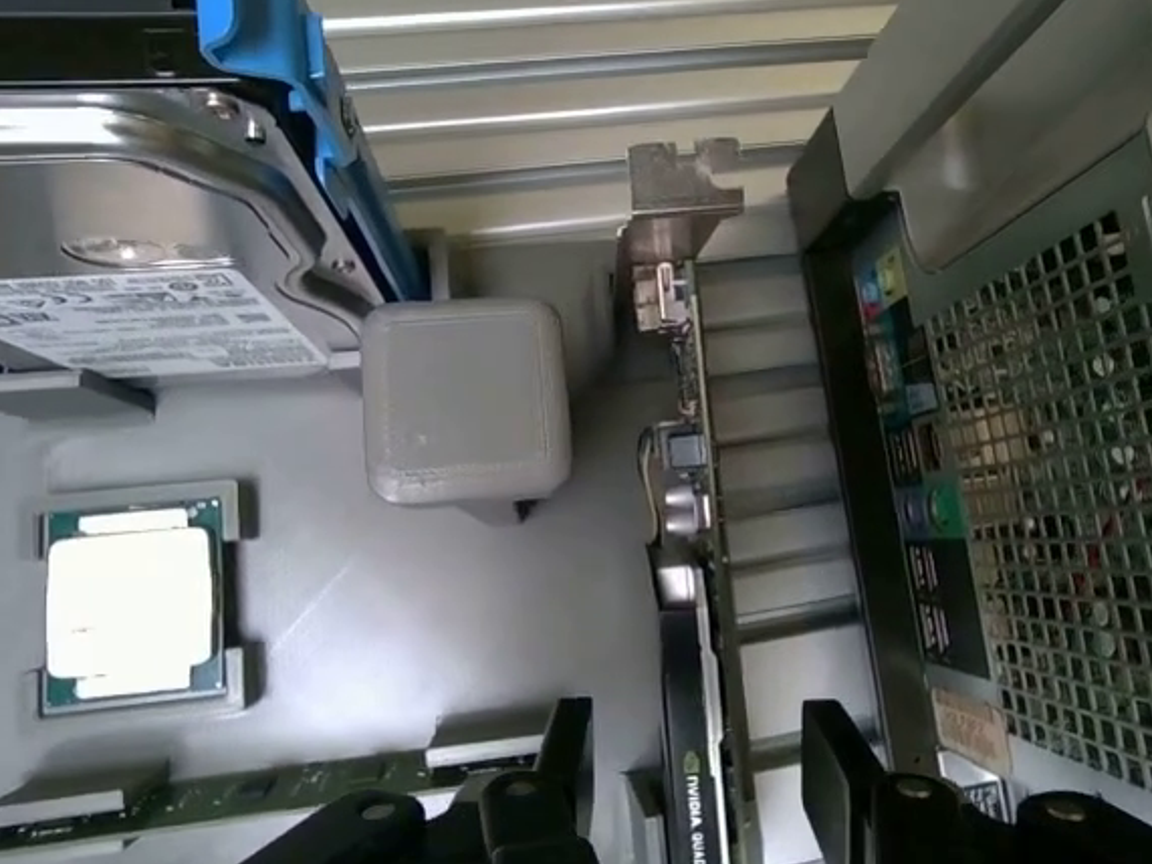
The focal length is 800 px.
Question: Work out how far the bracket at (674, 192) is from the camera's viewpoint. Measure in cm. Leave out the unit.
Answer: 13.1

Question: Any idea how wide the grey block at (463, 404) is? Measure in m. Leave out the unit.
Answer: 0.028

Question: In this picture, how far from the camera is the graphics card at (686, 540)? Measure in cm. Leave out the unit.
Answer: 17.3

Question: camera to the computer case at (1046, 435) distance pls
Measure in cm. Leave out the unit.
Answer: 17.3

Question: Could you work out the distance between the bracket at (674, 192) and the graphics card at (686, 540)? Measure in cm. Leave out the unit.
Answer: 7.6

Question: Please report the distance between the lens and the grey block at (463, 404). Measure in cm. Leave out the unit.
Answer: 11.0

